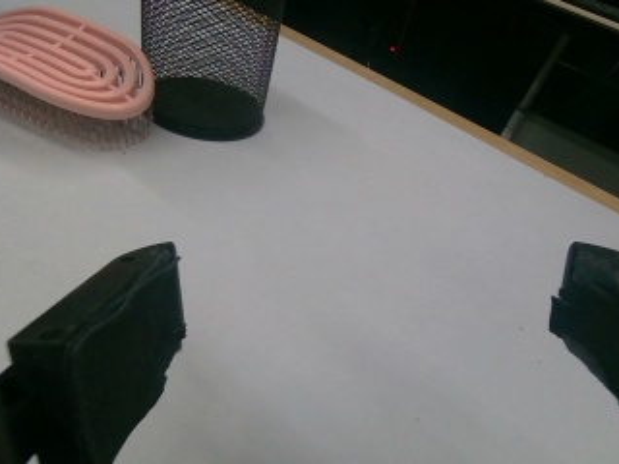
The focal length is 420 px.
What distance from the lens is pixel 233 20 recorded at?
0.767 ft

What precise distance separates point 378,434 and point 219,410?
2.30 inches

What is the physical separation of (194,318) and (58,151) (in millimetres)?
129

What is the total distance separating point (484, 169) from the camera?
1.153ft

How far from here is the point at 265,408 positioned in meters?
0.151

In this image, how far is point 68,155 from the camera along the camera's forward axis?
229mm

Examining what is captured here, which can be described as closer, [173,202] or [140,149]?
[173,202]

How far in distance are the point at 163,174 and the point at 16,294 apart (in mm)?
97

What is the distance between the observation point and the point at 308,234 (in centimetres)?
22.9

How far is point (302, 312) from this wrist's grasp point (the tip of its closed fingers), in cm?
8.4

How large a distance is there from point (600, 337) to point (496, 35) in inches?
67.47

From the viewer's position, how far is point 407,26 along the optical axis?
1.926 metres

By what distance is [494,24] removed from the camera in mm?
1473

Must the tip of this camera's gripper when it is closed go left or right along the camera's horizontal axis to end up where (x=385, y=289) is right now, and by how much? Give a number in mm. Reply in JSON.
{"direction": "right", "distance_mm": 24}

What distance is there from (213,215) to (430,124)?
0.257 m

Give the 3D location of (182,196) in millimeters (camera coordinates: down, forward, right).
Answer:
(-19, 228, -67)

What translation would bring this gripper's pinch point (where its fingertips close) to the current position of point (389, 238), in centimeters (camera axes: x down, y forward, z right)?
(-0.3, 13.3, 3.2)

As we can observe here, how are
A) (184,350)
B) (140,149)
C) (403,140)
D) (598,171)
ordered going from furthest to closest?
(598,171) → (403,140) → (140,149) → (184,350)

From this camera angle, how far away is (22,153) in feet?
0.724

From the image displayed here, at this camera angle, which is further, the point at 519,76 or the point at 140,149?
the point at 519,76

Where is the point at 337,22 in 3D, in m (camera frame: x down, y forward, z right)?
(-0.780, 1.555, 0.106)

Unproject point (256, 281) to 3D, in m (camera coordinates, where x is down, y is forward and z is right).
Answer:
(0.023, 0.195, -0.024)

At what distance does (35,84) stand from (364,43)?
5.638ft

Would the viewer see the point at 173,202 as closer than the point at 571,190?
Yes

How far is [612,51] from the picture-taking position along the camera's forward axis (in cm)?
86.1

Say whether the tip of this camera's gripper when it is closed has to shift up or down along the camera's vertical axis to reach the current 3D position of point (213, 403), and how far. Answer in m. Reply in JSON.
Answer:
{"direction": "down", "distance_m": 0.053}

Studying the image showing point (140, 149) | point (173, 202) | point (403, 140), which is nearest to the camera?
point (173, 202)
